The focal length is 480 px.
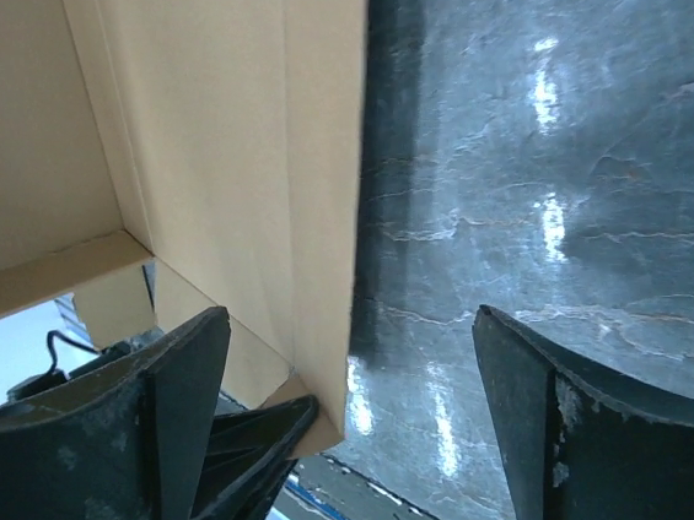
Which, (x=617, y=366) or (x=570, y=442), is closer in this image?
(x=570, y=442)

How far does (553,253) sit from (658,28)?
0.071 m

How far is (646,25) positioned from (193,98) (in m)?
0.225

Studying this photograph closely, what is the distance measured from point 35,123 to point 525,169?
353 mm

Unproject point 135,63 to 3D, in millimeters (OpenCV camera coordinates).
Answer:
(-133, -124, 302)

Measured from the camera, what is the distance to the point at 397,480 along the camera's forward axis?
28.9 cm

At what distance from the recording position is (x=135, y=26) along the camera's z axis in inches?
11.20

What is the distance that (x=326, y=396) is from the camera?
0.261 meters

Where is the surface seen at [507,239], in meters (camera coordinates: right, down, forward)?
(0.057, -0.007, 0.170)

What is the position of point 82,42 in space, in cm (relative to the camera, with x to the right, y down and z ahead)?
(-18.9, -15.6, 34.2)

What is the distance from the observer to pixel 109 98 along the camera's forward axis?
0.347 m

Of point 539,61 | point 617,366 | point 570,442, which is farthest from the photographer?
point 617,366

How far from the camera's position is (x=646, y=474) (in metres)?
0.062

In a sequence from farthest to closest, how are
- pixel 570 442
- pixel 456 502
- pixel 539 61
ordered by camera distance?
pixel 456 502
pixel 539 61
pixel 570 442

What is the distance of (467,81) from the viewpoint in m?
0.157

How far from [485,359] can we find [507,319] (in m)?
0.016

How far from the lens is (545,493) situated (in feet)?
0.311

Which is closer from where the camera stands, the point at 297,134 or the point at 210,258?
the point at 297,134

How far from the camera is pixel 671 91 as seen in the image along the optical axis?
0.120 m

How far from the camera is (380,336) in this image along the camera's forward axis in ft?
0.798

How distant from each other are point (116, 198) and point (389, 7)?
1.079ft

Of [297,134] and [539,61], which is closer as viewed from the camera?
[539,61]

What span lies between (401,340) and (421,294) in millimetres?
33
